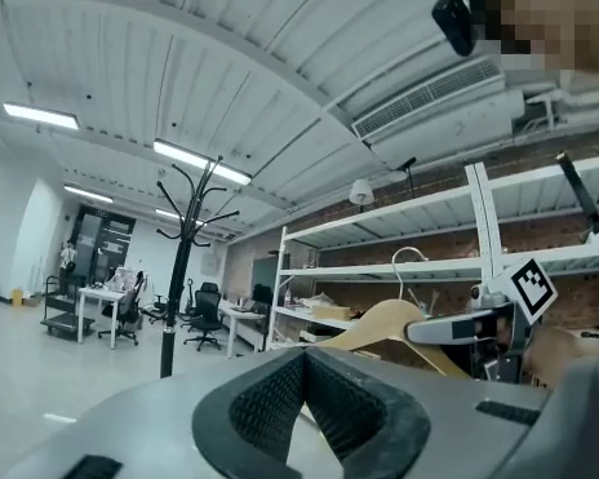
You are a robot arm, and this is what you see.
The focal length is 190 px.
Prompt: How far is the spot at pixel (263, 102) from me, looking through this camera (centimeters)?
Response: 170.1

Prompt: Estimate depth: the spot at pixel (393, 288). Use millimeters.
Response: 1774

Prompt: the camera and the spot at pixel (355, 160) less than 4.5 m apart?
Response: yes

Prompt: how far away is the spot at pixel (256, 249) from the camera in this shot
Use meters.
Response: 4.463

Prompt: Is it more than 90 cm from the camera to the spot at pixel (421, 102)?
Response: yes

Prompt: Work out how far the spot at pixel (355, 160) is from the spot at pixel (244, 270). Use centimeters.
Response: 357.6

